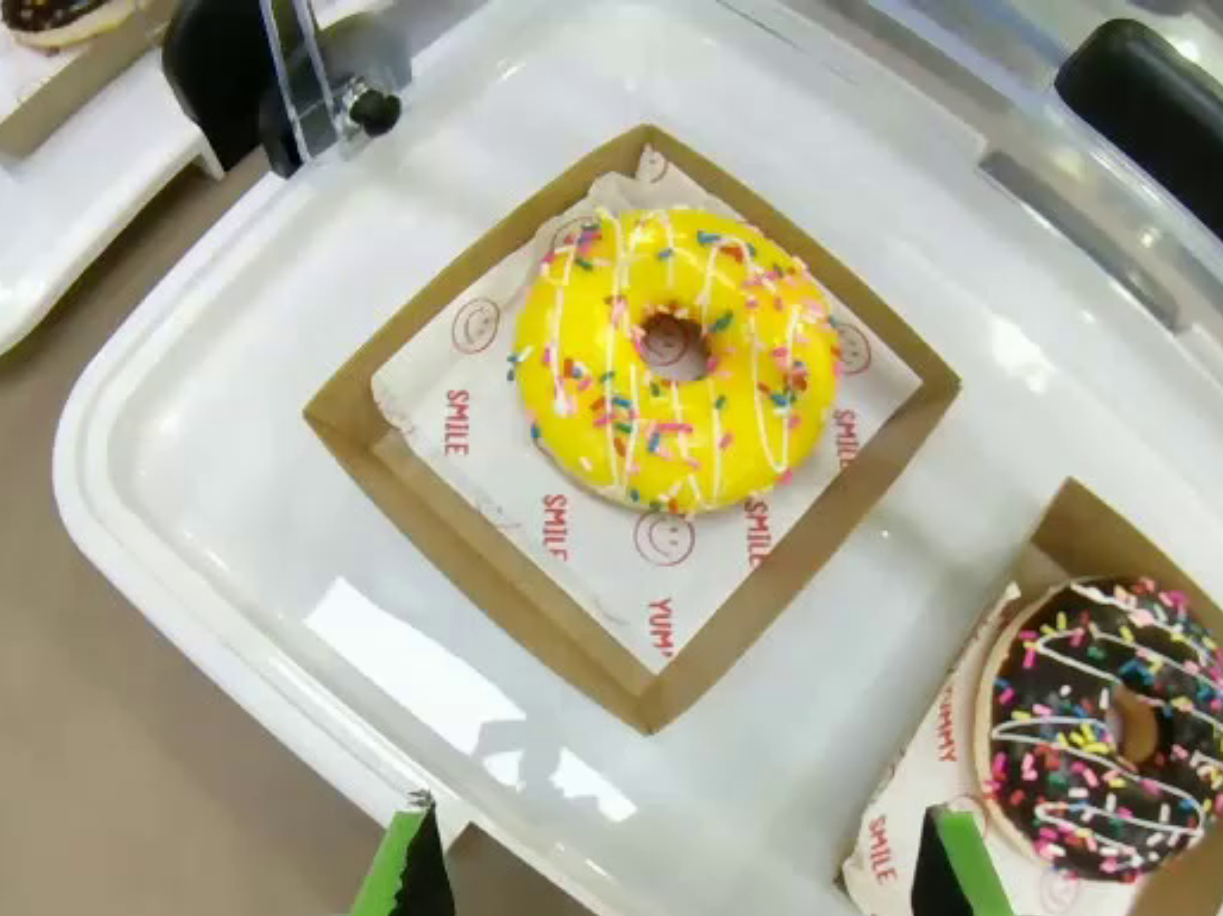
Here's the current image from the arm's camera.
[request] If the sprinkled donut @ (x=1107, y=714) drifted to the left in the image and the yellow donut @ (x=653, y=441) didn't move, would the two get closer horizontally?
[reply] Yes.
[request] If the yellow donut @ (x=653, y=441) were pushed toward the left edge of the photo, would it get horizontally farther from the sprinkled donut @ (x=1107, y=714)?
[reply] Yes.
